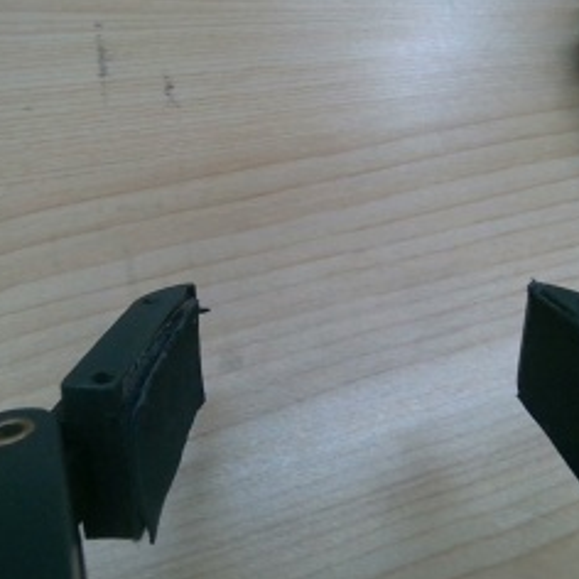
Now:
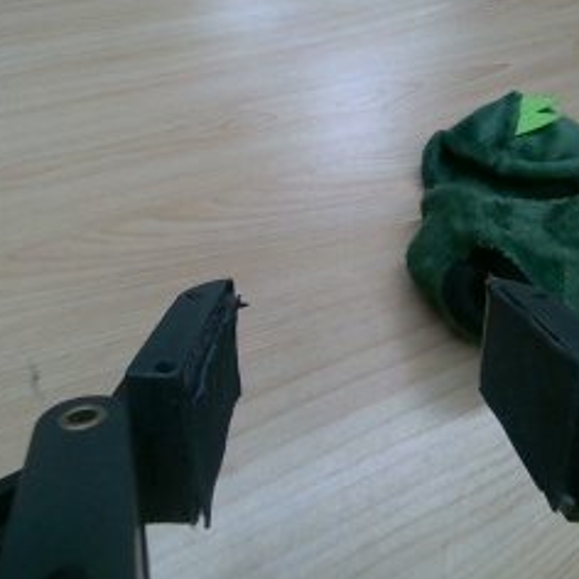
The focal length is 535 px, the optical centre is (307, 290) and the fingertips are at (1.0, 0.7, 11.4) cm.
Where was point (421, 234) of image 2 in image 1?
out of view
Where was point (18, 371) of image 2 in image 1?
[152, 78]
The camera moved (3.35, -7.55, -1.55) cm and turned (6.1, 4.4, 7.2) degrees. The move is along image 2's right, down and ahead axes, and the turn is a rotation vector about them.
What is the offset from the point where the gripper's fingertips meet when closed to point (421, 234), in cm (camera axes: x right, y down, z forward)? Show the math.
In image 1: out of view, so can't triangulate
Depth ≈ 23.2 cm
Right of the camera = (x − centre x) × depth / focal length = (421 − 307) × 23.2 / 535 = 4.9 cm
Down from the camera = (y − centre y) × depth / focal length = (234 − 290) × 23.2 / 535 = -2.4 cm
From the fingertips = (right, down, depth) − fingertips = (4.9, -2.4, 23.2) − (1.0, 0.7, 11.4) = (3.9, -3.1, 11.8) cm
Between the fingers? no
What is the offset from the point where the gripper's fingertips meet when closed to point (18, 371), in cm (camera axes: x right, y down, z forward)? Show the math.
In image 1: (152, 78)
Lens distortion: small
With the camera's turn undone = (152, 78) rotated by (-6.1, -4.4, -7.2) degrees = (91, 160)
Parallax in y = 160 − 371 = -211 px
Pixels from centre = 160 − 290 = -130 px
Depth = (focal length × move down − pixels from centre × move ahead) / parallax = (535 × (-7.55) − (-130) × (-1.55)) / (-211) = (-4039.25 − 201.5) / (-211) = -4240.75 / (-211) = 20.1 cm
Right of the camera ≈ -11.0 cm
Down from the camera ≈ 3.1 cm
From the fingertips = (right, down, depth) − fingertips = (-11.0, 3.1, 20.1) − (1.0, 0.7, 11.4) = (-12.0, 2.4, 8.7) cm
Between the fingers? no
